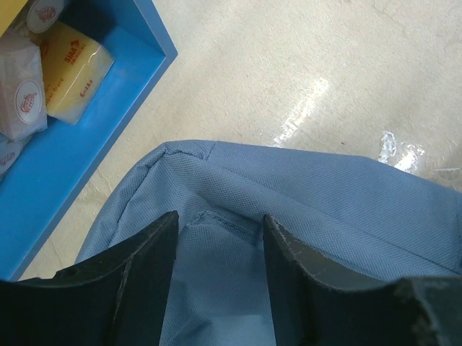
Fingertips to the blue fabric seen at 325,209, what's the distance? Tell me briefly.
2.4in in a straight line.
